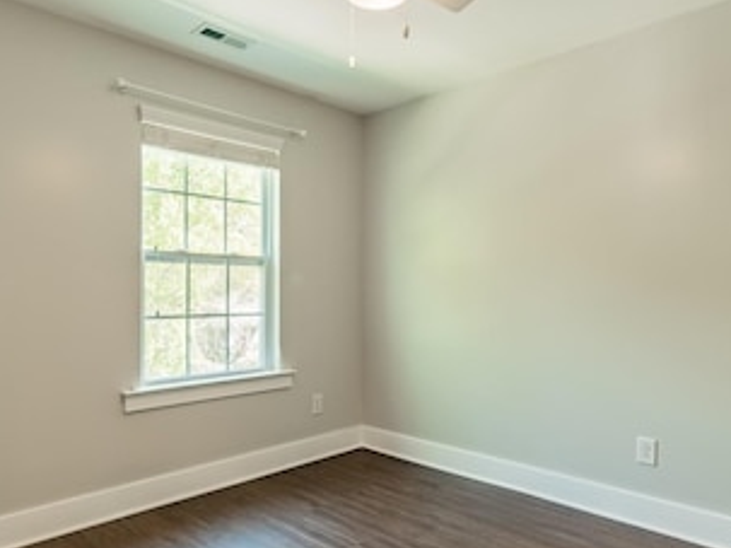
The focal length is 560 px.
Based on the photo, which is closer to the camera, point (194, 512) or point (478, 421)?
point (194, 512)

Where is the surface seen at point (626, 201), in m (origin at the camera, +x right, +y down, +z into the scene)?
(1.31, -0.36, 2.85)

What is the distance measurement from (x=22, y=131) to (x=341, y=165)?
200cm

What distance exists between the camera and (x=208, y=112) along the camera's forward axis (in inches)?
127

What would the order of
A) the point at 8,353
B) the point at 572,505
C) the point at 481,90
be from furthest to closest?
the point at 481,90 > the point at 572,505 > the point at 8,353

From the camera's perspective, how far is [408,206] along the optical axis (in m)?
3.85

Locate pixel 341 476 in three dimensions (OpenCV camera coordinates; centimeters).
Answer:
(-15, 126, 341)

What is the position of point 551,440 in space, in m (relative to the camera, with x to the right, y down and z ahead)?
(1.03, 0.93, 3.08)

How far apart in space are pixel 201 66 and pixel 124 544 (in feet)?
8.25

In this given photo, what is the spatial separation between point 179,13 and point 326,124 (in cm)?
140

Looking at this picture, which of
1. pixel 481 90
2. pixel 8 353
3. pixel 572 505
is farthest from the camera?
pixel 481 90

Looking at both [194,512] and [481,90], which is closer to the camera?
[194,512]

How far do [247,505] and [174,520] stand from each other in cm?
38

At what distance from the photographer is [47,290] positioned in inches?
103

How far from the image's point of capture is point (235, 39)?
2944 mm

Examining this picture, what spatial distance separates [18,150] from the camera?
2548 millimetres

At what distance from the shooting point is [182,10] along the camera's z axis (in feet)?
8.68

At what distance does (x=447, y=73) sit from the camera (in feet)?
11.1

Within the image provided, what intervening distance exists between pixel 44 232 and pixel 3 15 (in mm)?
965

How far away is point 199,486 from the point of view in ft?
10.2

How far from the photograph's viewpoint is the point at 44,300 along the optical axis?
2.61 m

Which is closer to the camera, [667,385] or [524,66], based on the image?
[667,385]

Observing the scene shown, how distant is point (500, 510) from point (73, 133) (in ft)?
9.42
